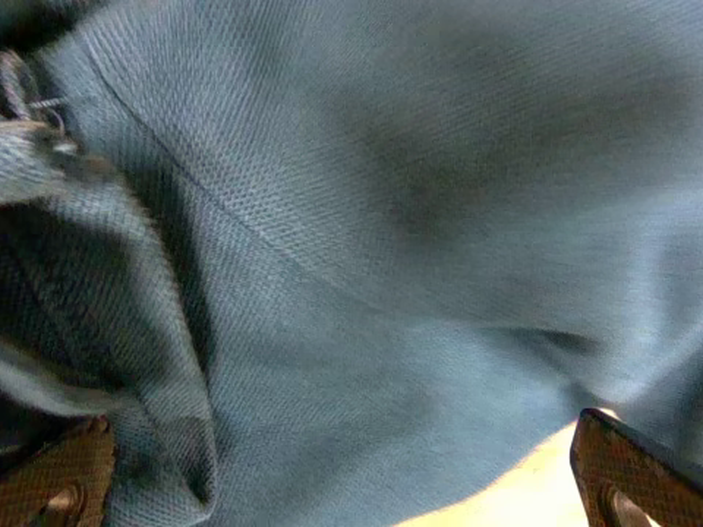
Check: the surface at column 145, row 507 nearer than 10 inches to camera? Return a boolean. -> true
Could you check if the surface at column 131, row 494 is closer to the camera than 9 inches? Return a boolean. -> true
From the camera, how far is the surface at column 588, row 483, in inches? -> 3.6 inches
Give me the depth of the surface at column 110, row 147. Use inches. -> 3.4 inches
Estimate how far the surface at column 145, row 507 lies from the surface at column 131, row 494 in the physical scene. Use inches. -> 0.2 inches
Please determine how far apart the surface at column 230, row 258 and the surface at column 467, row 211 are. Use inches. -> 2.1 inches
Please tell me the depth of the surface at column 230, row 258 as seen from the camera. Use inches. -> 3.8 inches
